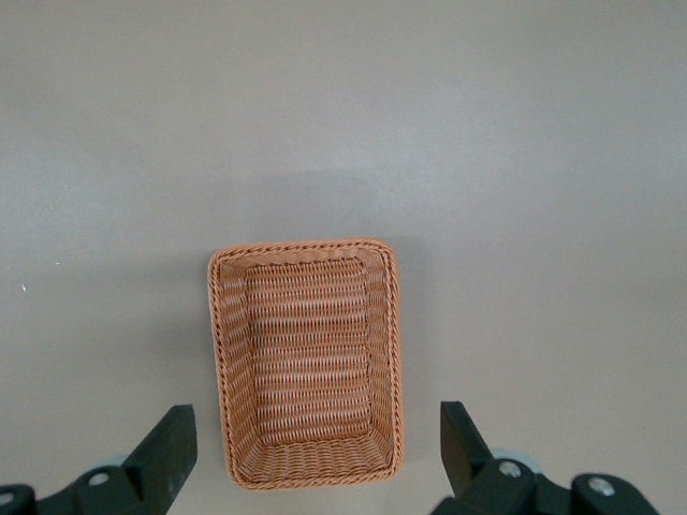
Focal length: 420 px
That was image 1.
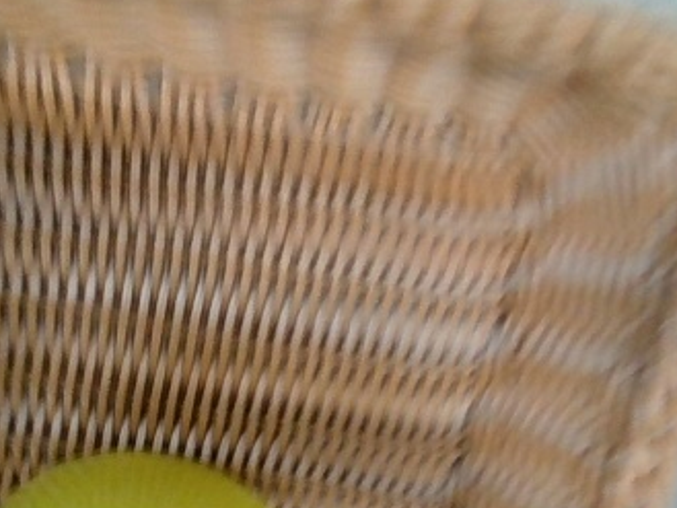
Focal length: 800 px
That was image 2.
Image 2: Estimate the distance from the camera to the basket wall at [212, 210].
Approx. 23.5 cm
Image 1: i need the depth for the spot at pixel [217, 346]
Approx. 55.0 cm
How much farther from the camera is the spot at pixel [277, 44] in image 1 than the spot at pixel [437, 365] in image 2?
31.7 cm
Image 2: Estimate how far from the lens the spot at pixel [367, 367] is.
Approx. 24.3 cm
